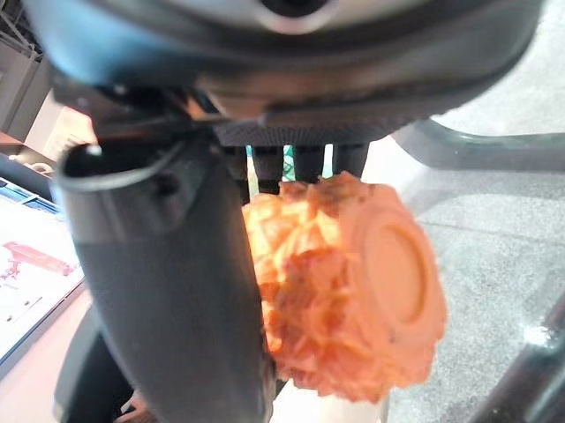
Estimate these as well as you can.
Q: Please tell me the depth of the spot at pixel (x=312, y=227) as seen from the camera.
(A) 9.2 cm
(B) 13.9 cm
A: A
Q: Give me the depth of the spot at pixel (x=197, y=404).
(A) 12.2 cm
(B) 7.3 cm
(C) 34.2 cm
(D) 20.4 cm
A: B
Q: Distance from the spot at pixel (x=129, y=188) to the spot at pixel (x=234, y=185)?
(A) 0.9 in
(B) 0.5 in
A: A
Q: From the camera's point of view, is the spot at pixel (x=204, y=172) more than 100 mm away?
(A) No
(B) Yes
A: A
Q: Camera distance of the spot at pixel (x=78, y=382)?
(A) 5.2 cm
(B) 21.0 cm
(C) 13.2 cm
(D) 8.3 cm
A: C
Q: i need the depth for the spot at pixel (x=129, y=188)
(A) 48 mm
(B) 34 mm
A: A
